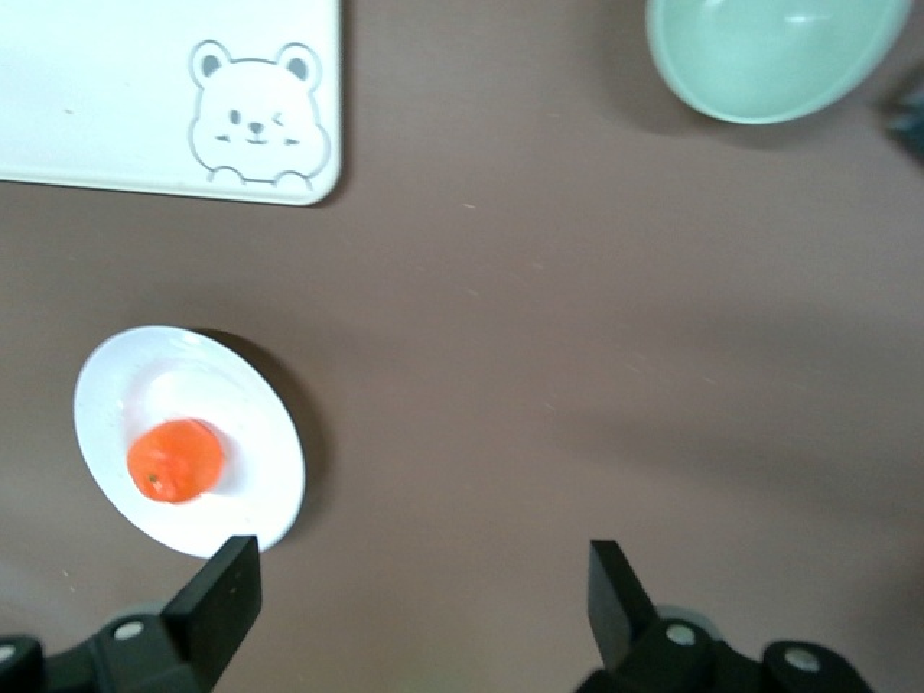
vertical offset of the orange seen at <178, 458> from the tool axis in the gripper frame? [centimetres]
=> 6.7 centimeters down.
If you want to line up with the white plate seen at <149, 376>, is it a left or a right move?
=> Left.
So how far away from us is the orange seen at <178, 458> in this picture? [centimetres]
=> 46.7 centimeters.
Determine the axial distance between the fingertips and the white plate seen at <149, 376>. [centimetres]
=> 34.2 centimeters.
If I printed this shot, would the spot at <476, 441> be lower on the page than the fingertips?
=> No.
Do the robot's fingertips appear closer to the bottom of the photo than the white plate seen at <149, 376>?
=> Yes.
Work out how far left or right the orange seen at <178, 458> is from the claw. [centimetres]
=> 22.8 centimeters to the left.
